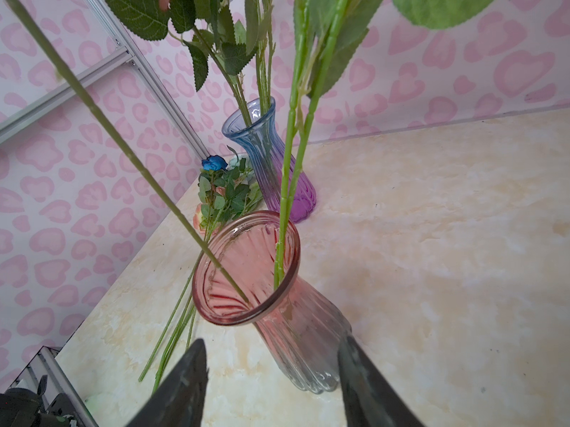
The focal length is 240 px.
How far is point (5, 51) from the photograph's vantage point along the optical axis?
20.27 inches

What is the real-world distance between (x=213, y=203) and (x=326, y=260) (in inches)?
12.68

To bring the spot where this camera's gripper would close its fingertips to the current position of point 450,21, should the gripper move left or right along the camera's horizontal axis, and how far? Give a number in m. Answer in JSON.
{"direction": "right", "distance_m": 0.083}

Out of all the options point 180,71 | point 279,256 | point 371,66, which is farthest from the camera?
point 180,71

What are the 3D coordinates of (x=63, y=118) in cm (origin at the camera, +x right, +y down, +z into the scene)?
(-59.4, -23.9, 60.5)

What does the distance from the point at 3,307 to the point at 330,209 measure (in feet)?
2.609

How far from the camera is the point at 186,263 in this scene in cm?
57.0

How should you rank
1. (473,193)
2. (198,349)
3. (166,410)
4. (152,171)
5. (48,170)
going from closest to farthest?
(166,410) → (198,349) → (473,193) → (48,170) → (152,171)

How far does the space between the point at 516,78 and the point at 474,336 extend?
440mm

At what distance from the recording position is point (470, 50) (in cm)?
44.6

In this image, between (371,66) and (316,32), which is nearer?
(316,32)

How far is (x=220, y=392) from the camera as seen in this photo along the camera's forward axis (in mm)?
346

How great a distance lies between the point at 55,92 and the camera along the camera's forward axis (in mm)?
563

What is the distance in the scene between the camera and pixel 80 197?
64.2 centimetres

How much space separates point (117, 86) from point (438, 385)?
97.4 centimetres

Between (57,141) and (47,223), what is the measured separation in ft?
0.670

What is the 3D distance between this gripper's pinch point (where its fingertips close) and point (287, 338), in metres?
0.142

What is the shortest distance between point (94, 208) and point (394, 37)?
855 mm

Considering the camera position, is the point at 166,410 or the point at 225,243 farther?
the point at 225,243

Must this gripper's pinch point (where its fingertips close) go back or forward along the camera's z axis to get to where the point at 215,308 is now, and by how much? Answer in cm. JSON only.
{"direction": "forward", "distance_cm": 9.0}

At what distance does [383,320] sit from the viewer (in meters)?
0.325

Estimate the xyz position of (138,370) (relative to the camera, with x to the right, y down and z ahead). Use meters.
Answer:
(-0.272, 0.273, 0.424)

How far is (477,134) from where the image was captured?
1.528 ft

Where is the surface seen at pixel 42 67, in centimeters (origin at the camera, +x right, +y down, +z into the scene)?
(-61.3, -34.5, 56.6)

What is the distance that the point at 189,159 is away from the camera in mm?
926

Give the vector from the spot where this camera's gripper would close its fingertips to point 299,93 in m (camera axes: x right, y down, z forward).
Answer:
(0.014, -0.112, 0.038)

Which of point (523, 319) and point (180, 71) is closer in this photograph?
point (523, 319)
